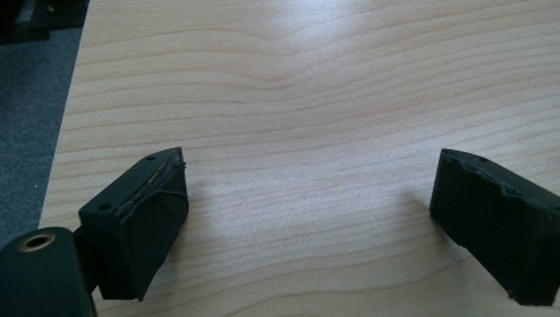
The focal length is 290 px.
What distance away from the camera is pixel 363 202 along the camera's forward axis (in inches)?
4.01

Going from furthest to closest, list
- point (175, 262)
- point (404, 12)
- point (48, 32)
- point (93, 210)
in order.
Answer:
point (48, 32)
point (404, 12)
point (175, 262)
point (93, 210)

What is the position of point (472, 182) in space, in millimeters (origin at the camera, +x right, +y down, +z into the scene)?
(47, 6, 70)

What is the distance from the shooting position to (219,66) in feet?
0.421

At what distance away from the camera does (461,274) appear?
92mm

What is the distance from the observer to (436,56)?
13.0 centimetres

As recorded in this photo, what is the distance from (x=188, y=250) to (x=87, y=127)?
67 mm

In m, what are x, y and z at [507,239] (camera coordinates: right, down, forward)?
(0.049, 0.017, 0.061)

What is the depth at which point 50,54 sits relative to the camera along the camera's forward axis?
1050 mm

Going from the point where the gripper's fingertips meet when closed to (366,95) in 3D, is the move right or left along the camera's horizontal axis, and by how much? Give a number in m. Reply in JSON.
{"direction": "right", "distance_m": 0.027}

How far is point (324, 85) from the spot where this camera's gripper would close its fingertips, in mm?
41

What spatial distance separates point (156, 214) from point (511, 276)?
0.082m

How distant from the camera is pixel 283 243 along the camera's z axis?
0.096m

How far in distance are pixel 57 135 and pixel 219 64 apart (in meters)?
1.042

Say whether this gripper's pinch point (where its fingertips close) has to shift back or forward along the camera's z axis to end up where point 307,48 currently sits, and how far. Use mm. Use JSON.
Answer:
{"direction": "forward", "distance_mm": 19}

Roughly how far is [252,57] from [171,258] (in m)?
0.090

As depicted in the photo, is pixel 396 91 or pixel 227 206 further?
pixel 396 91

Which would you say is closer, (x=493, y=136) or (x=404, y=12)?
(x=493, y=136)

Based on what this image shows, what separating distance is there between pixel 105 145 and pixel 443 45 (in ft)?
0.505

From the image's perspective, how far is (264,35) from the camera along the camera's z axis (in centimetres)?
13.7

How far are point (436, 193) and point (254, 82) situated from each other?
8.2 centimetres

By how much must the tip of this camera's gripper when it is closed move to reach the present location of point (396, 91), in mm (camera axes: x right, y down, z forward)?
(40, -36, 8)

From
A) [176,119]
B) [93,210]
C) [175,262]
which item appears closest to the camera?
[93,210]

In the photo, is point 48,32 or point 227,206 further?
point 48,32

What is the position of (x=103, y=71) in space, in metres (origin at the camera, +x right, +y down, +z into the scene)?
(-0.079, -0.039, 0.128)

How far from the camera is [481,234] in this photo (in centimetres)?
6.8

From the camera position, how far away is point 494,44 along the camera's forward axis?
5.25 inches
